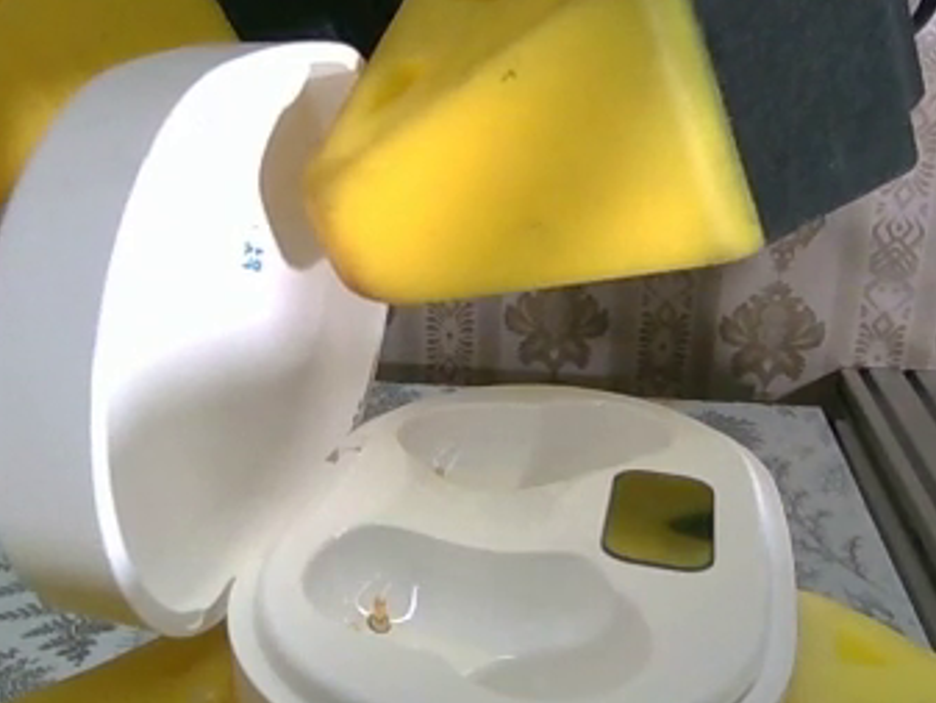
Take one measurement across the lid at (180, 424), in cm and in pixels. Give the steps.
Actual span ≈ 3.8 cm
Edge pixels: (180, 51), (180, 632)
Span in pixels = 632 − 51 = 581 px
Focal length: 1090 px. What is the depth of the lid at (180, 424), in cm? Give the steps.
Depth = focal length × actual span / span in pixels = 1090 × 3.8 / 581 = 7.1 cm
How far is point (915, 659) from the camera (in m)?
0.074
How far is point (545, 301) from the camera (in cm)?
70.9
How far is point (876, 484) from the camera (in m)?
0.577
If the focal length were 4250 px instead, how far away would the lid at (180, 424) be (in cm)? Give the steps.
Depth = focal length × actual span / span in pixels = 4250 × 3.8 / 581 = 27.8 cm
